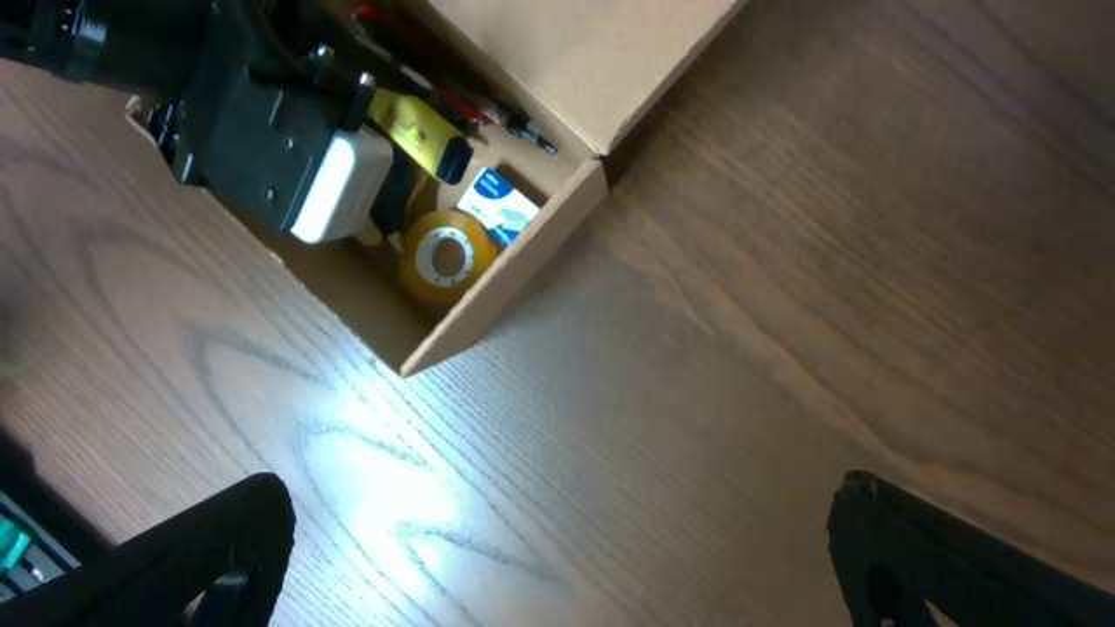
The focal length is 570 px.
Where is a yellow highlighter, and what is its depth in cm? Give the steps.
Location: (424, 133)
Opposite edges: (404, 151), (437, 113)
Span in the image = sqrt((437 - 404)^2 + (151 - 113)^2) = 50 px
True span: about 2.5 cm
Distance from the camera = focal length * true span / span in the image = 570 * 2.5 / 50 = 28.5 cm
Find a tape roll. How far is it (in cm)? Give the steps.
Location: (450, 232)
Opposite edges: (409, 289), (478, 220)
Span in the image = sqrt((478 - 409)^2 + (289 - 220)^2) = 98 px
True span: about 5.9 cm
Distance from the camera = focal length * true span / span in the image = 570 * 5.9 / 98 = 34.3 cm
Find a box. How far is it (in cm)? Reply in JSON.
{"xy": [582, 58], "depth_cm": 23.6}
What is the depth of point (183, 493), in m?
0.393
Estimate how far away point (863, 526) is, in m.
0.083
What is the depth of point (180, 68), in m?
0.195
